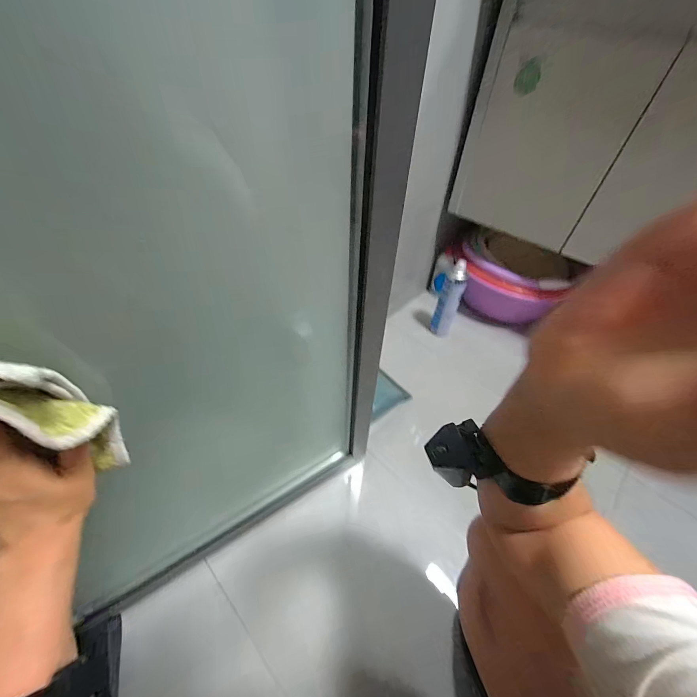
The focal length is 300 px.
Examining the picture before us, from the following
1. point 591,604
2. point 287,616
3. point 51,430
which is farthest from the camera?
point 287,616

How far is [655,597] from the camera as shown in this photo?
0.176 m

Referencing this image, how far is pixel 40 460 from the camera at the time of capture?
22.9 cm

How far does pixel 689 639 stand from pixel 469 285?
0.907 metres

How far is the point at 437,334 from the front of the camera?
1.014 meters

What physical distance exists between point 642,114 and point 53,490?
97.1 cm

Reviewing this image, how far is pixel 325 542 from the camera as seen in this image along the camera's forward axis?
614 millimetres

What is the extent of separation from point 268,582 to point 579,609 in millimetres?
567

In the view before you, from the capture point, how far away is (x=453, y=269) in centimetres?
87.1

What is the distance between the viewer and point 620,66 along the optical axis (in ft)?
1.797

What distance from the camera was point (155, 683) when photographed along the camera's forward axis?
447 millimetres

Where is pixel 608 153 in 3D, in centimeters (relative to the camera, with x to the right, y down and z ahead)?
(52.4, -39.3, 59.9)

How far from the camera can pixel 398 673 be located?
47.6 centimetres

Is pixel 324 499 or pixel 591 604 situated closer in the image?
pixel 591 604

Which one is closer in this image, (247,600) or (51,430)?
(51,430)

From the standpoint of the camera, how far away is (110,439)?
269mm

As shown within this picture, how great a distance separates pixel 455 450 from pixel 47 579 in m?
0.326

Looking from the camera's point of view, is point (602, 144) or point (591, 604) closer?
point (591, 604)

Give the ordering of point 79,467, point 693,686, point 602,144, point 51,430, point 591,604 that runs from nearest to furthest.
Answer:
point 693,686, point 591,604, point 51,430, point 79,467, point 602,144

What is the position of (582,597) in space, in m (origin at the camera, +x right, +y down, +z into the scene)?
(0.151, 0.161, 0.191)

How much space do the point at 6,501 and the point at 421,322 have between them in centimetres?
100.3

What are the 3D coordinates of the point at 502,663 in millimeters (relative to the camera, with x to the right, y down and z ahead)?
(146, 298, 280)

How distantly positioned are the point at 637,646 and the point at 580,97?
908 millimetres
